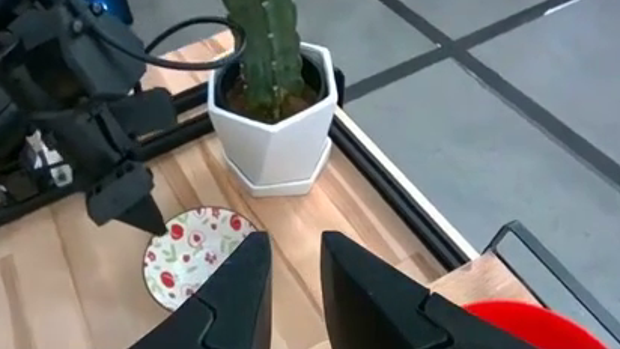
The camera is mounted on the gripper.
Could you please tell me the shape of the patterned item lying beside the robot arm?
Round
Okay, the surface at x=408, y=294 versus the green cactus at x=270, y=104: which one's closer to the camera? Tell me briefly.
The surface at x=408, y=294 is nearer the lens.
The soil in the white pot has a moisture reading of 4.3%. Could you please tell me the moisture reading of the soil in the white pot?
4.3%
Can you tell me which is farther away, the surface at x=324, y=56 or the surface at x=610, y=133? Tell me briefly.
Farther: the surface at x=610, y=133
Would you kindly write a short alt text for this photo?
A robot's wrist view of a potted cactus and a floral-patterned dish on a wooden table, with another robot arm nearby.
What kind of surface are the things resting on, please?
A light wood-look tabletop
